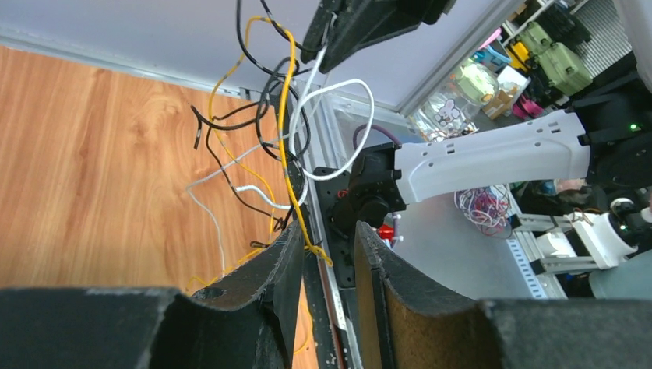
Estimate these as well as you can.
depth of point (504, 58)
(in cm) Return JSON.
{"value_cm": 345.7}
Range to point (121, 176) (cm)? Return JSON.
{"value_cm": 40.1}
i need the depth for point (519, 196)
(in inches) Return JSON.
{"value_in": 94.9}
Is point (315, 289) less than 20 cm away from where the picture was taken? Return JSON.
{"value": false}
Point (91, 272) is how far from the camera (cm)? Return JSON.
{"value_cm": 33.5}
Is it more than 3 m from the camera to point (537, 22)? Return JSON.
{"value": true}
